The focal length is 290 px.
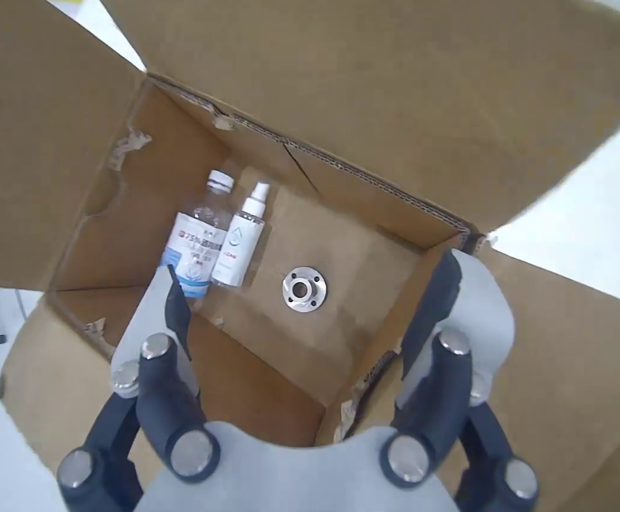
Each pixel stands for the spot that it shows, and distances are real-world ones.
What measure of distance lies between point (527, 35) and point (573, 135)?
0.039m

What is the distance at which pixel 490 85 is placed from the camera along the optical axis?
0.097 meters

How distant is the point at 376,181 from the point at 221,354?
10.31 inches

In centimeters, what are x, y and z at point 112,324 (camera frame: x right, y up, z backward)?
(-19.7, -6.8, -27.2)

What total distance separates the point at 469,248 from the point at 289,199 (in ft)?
0.779

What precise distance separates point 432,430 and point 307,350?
0.303 meters

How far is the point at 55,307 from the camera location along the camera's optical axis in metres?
0.254

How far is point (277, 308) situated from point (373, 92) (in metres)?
0.286

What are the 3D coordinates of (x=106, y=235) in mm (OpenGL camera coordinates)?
(-213, 20, -288)

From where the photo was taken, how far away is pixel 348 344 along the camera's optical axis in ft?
1.123

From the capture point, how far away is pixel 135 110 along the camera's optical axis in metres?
0.254

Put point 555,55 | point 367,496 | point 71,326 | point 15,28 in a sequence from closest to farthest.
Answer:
point 367,496
point 555,55
point 15,28
point 71,326

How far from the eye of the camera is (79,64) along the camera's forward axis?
213 millimetres

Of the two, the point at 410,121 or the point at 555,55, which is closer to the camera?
the point at 555,55

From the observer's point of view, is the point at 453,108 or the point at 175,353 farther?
the point at 453,108

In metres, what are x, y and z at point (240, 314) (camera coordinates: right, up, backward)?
(-0.096, -0.079, -0.377)

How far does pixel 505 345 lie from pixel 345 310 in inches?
10.41

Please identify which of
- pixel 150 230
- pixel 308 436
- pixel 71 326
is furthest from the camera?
pixel 150 230

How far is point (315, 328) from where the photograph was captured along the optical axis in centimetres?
35.3

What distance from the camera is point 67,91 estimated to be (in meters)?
0.214

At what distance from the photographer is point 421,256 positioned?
0.319 meters

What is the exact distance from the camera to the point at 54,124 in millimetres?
217
